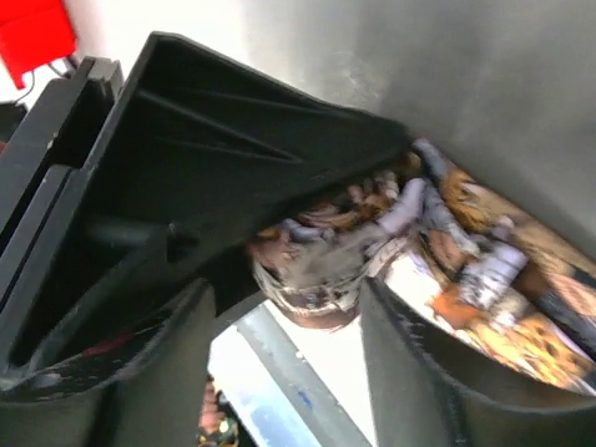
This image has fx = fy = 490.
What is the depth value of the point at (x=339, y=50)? 16.2 cm
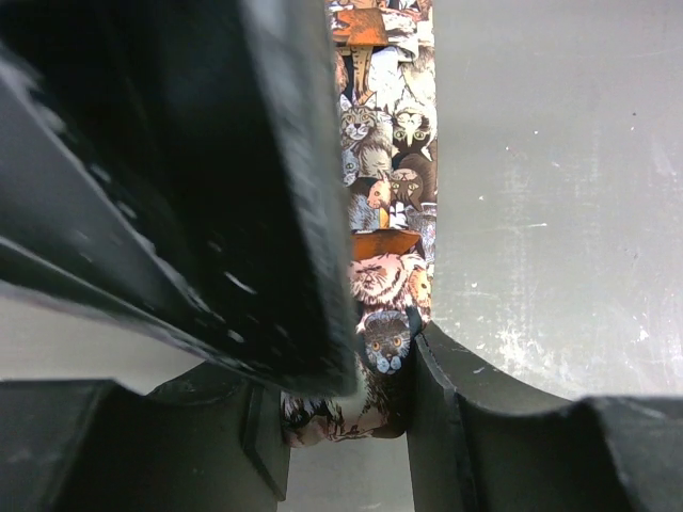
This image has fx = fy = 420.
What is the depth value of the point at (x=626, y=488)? 2.9 cm
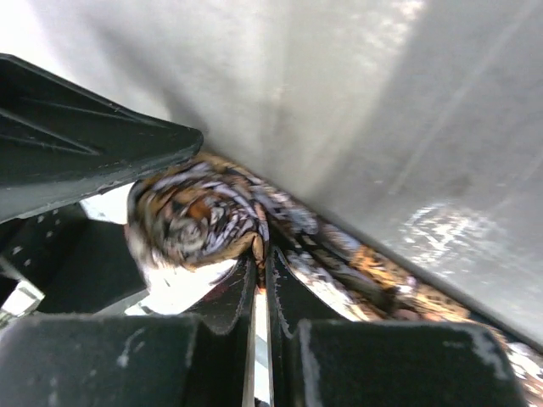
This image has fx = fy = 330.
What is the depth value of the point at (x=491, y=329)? 10.6 cm
